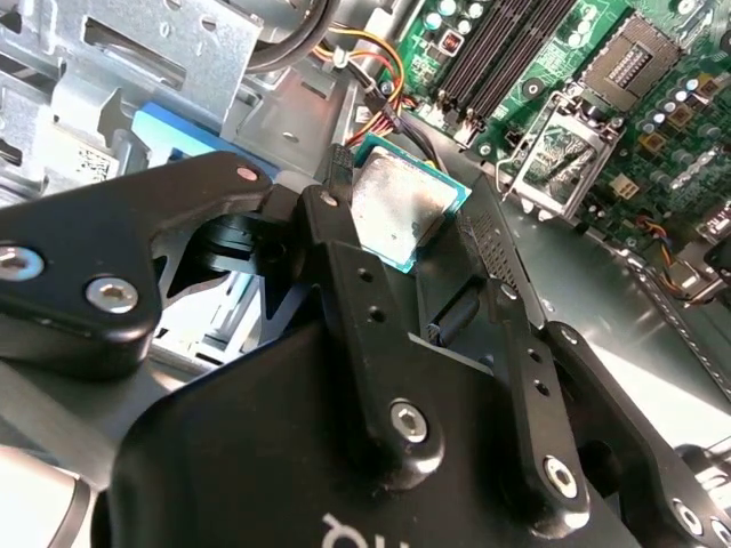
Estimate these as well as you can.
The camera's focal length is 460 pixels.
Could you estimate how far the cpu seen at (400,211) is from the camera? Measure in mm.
Close to 153 millimetres.
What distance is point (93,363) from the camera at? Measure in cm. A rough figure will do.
6 centimetres or so.
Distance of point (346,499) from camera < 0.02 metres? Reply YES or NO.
NO.
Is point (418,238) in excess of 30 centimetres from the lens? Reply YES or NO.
NO.
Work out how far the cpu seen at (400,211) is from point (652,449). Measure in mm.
Estimated: 96 millimetres.
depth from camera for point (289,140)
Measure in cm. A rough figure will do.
Roughly 16 centimetres.
